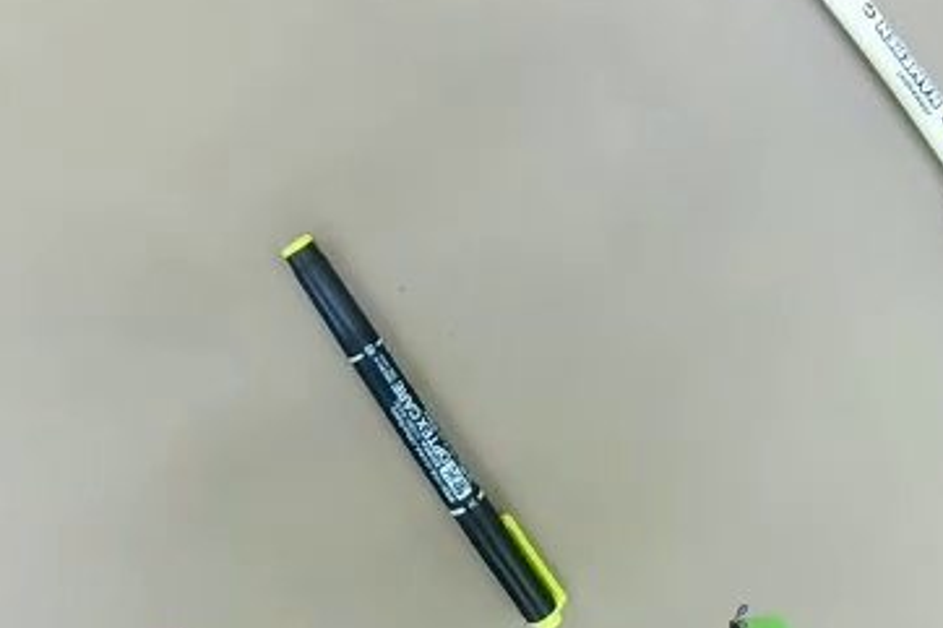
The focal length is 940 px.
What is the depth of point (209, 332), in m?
0.257
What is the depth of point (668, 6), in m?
0.225
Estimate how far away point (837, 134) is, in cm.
23.3
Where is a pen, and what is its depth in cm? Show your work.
Pixel: (420, 431)
Opposite edges: (289, 244), (559, 624)
Apparent span = √((559 - 289)² + (624 - 244)²) = 466 px
Physical span ≈ 13.4 cm
Distance from the camera = focal length · physical span / apparent span = 940 · 13.4 / 466 = 27.0 cm
